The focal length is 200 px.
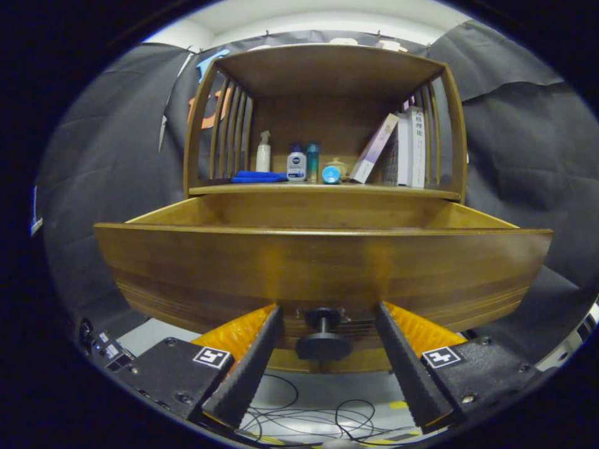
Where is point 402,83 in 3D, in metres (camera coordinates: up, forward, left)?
(0.494, 0.390, -0.279)

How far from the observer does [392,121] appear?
1.392 feet

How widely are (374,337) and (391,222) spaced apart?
0.931 feet

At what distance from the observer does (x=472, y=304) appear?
0.420 ft

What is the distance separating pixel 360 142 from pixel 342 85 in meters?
0.25

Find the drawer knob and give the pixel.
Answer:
(322,340)

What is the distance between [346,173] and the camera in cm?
63.3

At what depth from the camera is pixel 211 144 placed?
42.9 cm

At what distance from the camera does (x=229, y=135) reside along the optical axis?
0.51 meters

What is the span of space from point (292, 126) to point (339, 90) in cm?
22.4

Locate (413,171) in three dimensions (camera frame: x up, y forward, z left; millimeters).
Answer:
(160, 435, -286)

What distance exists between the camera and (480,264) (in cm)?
11.5

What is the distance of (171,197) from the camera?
3.392 feet

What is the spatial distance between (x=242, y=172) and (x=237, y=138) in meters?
0.14

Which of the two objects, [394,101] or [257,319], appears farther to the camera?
[394,101]

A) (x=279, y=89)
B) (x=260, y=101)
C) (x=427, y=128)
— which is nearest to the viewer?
(x=427, y=128)

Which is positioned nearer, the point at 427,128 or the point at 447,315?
the point at 447,315

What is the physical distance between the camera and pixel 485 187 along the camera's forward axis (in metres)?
0.61
